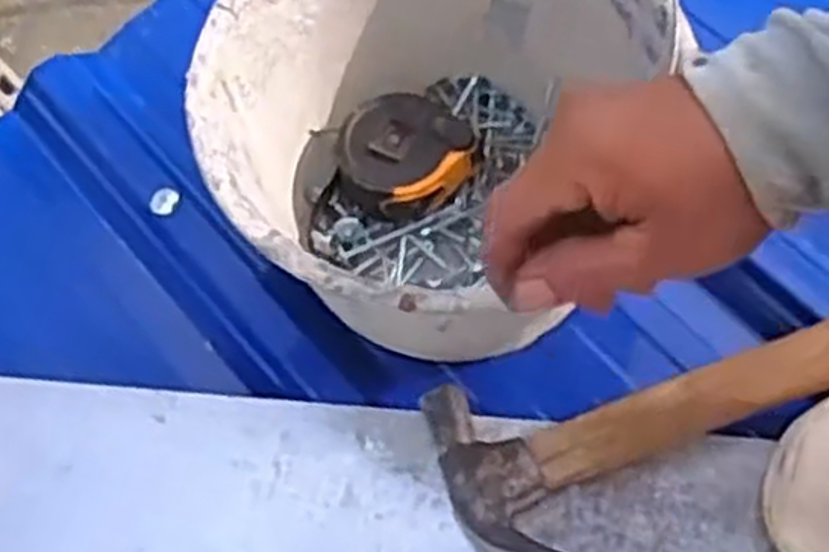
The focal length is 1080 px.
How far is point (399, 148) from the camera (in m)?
0.675
